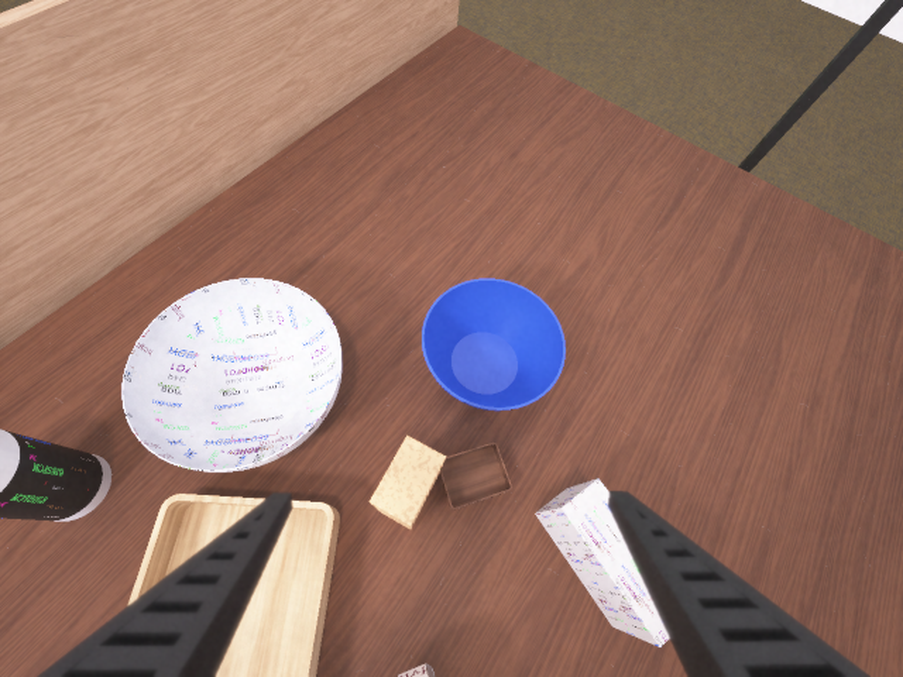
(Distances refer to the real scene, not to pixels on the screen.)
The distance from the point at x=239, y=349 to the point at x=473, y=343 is 29.4 centimetres.
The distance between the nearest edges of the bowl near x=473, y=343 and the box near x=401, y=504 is 7.4 centimetres.
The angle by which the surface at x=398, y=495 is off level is 0°.
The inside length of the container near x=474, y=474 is 6.9 centimetres.
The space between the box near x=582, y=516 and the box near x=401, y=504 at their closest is 11.8 centimetres.
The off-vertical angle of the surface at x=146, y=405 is 18°.
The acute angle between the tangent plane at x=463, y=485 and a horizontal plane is 0°.
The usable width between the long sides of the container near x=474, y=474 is 5.2 centimetres.
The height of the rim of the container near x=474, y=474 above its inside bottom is 1.7 centimetres.
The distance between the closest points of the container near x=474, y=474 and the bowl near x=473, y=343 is 4.2 centimetres.
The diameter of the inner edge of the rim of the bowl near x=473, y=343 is 16.2 centimetres.
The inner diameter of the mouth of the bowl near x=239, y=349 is 20.8 centimetres.
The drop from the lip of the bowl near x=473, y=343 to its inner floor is 6.9 centimetres.
